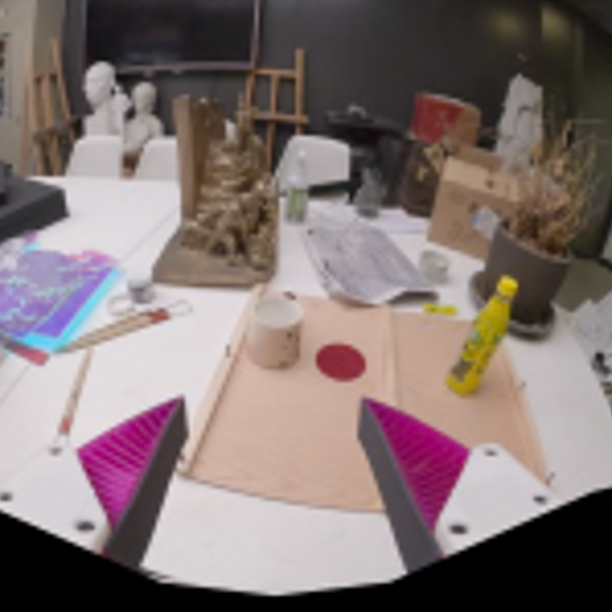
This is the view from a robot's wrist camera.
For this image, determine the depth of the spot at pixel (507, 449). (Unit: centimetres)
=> Approximately 49.8 cm
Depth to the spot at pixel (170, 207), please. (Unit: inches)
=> Approximately 43.9 in
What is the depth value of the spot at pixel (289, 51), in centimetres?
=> Approximately 213.1 cm
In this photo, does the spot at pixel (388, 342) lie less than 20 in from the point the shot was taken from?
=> Nope
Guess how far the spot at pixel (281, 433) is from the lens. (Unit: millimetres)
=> Approximately 505 mm
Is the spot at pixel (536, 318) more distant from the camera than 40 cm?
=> Yep
